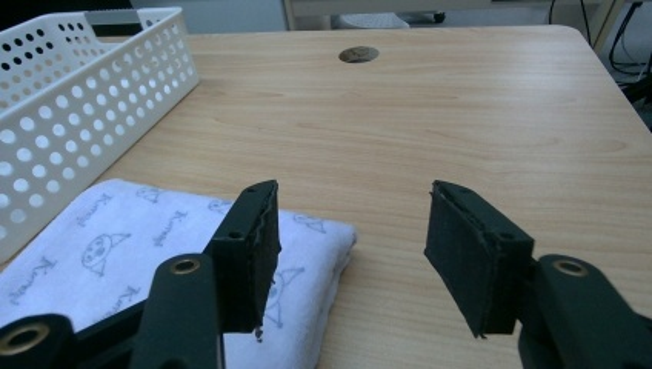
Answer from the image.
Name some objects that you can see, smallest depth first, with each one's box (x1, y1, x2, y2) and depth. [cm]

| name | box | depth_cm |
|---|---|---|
| white folded cloth | [0, 178, 355, 369] | 19.2 |
| white plastic basket | [0, 8, 198, 263] | 25.4 |

